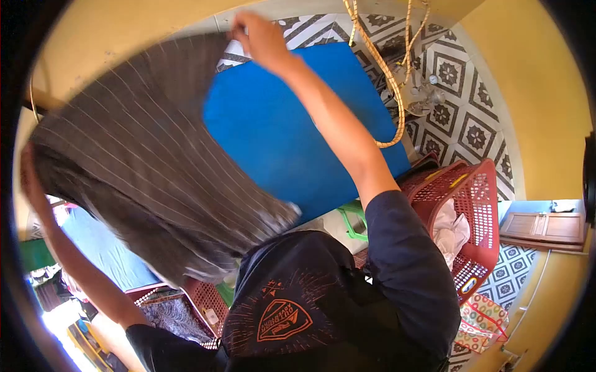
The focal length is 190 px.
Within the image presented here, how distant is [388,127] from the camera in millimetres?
735

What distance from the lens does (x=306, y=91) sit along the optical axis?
282mm

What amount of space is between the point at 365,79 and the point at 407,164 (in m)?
0.419

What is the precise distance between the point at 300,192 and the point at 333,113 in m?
0.340

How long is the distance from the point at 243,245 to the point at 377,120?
69.6 centimetres

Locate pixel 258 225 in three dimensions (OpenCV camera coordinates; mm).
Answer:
(-146, 140, 562)

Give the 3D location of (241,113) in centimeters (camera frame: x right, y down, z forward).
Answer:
(-15.3, -15.4, 41.2)

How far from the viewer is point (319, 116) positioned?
0.998ft

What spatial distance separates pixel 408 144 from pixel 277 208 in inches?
59.11

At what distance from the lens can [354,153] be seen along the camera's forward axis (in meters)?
0.306

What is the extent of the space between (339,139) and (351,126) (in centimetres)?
3.1

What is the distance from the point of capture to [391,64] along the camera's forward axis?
3.508ft

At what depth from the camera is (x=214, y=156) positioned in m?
0.408

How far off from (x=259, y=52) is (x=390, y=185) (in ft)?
0.980

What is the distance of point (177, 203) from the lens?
32.8 cm

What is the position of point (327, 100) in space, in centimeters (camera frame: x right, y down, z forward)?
(3.3, -12.4, 28.0)

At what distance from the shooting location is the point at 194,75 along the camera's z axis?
263 mm

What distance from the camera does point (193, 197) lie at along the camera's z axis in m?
0.371
